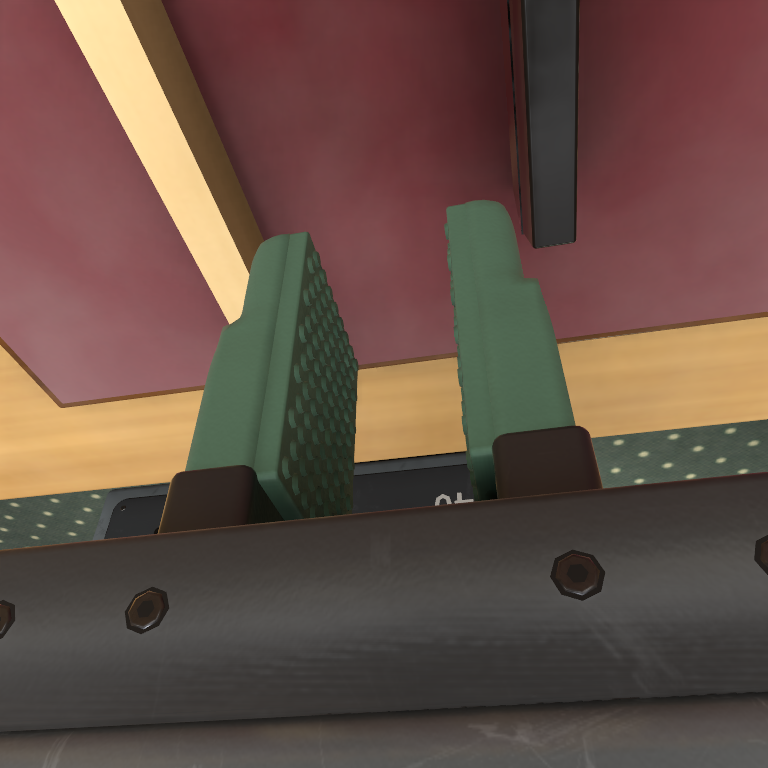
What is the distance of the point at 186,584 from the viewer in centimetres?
6.9

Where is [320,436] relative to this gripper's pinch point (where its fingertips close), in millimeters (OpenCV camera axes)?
(-13, 26, -25)

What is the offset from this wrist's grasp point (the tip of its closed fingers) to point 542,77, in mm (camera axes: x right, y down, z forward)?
(28, -41, -5)

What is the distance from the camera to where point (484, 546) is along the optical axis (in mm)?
65

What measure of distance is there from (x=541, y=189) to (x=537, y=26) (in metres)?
0.034

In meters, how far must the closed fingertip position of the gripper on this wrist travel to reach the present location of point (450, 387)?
0.134

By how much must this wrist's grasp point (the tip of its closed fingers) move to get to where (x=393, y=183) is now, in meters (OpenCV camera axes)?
(0.000, -0.038, 0.051)

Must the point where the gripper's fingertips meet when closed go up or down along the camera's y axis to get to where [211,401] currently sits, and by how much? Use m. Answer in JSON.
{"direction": "down", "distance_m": 0.020}

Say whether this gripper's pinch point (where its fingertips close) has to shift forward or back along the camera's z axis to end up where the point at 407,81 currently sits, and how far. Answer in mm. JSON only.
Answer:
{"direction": "forward", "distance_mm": 30}

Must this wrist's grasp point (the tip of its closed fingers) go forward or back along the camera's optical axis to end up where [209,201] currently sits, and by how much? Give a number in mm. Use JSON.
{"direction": "forward", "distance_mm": 33}

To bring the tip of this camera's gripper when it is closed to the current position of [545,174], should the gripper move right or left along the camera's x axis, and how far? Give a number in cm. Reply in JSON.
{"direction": "right", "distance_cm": 3.2}

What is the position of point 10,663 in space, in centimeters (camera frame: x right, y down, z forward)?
(-3.8, 2.9, 6.7)

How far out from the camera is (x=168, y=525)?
80mm

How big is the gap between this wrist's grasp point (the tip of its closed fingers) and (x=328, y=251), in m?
0.076

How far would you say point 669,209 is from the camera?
0.612 feet

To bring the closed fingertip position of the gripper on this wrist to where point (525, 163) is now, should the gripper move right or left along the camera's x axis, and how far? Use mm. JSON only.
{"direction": "right", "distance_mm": 28}

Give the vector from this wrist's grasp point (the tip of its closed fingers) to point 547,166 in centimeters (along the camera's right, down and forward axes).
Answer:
(3.2, -2.8, 0.9)

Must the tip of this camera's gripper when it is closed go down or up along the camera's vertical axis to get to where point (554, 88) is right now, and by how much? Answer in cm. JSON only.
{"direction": "up", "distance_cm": 3.9}
